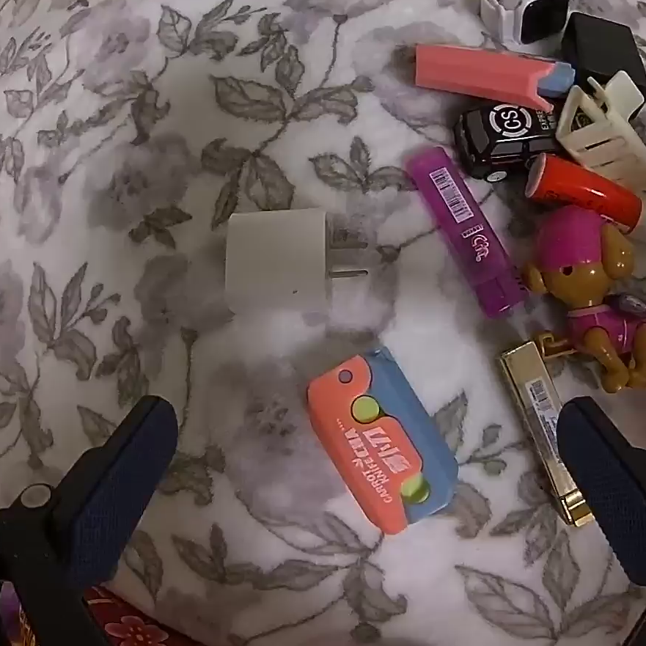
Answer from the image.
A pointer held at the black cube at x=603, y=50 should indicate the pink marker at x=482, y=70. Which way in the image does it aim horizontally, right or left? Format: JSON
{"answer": "left"}

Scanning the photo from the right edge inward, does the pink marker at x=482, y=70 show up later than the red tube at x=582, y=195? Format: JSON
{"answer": "yes"}

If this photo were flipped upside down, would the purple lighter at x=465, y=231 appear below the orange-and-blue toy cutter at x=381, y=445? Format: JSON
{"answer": "yes"}

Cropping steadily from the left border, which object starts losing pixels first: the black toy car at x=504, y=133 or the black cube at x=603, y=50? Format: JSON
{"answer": "the black toy car"}

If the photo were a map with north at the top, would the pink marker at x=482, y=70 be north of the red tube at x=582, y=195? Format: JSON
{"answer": "yes"}

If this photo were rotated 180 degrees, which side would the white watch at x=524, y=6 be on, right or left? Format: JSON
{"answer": "left"}

